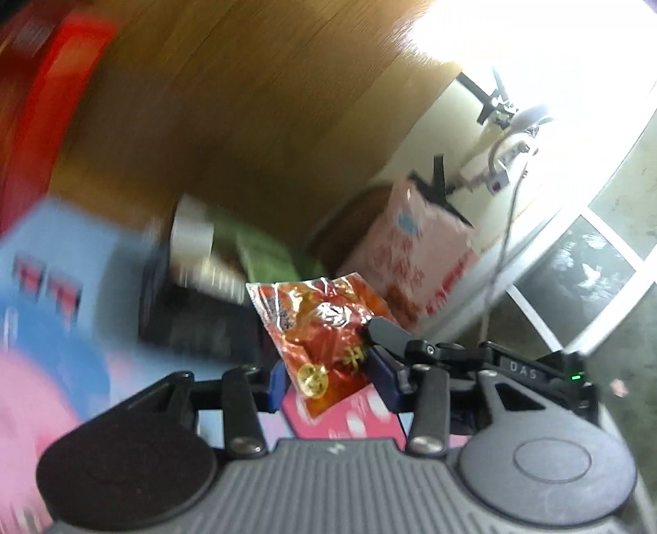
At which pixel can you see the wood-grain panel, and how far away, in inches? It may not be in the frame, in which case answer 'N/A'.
(230, 123), 11.0 inches
